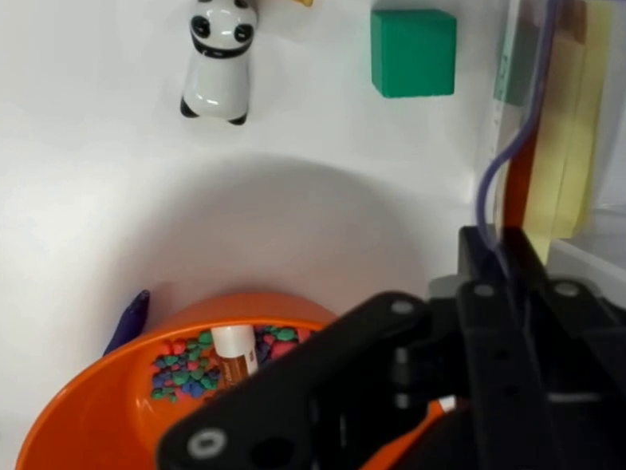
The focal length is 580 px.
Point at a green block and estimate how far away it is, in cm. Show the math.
Position in the image: (412, 33)
Edge pixels: (413, 10), (415, 96)
Span in pixels = √((415 − 413)² + (96 − 10)²) = 86 px
Physical span ≈ 3.3 cm
Depth = focal length × physical span ÷ span in pixels = 580 × 3.3 ÷ 86 = 22.3 cm
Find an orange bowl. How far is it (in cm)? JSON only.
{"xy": [100, 426], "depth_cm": 27.6}
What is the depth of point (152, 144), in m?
0.25
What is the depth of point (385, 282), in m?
0.30
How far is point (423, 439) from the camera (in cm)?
8.9
